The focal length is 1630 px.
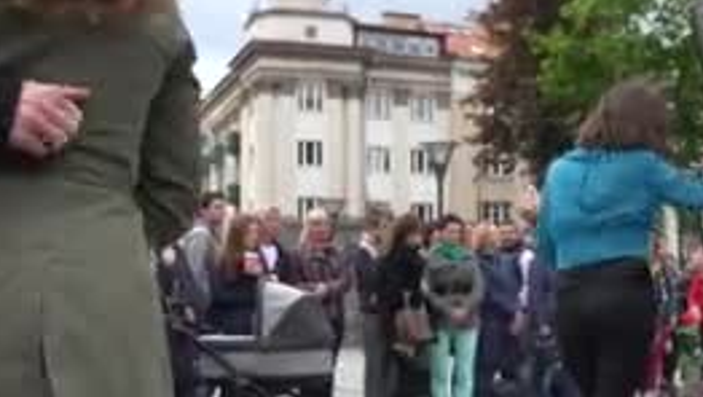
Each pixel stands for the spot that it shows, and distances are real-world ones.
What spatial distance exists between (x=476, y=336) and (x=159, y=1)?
11227 mm

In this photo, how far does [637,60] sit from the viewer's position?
123ft

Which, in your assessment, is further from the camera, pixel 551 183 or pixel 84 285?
pixel 551 183

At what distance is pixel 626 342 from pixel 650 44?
32.8 meters

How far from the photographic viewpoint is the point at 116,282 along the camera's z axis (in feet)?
7.39

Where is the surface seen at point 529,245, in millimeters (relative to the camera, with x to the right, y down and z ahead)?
(1686, 442, 15303)

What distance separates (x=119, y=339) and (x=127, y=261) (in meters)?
0.12

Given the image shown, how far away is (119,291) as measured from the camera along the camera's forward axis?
2250 millimetres

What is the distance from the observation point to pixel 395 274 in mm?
12990

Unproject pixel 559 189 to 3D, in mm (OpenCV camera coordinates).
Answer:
(800, -37, 6231)

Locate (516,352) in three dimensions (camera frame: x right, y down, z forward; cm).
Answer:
(143, 134, 1405)

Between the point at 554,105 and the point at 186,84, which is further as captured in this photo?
the point at 554,105

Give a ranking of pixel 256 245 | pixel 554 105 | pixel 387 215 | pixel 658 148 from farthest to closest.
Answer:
1. pixel 554 105
2. pixel 387 215
3. pixel 256 245
4. pixel 658 148

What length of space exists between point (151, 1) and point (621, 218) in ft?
12.8

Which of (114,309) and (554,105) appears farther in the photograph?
(554,105)

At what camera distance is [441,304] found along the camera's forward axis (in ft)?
42.7

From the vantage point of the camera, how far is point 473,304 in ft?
43.0

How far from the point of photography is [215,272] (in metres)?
11.1

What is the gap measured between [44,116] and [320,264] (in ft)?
42.6

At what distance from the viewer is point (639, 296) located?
5.95 m

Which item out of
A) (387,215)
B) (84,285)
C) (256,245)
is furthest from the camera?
(387,215)

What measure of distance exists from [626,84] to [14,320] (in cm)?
434

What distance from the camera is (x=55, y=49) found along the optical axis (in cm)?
229
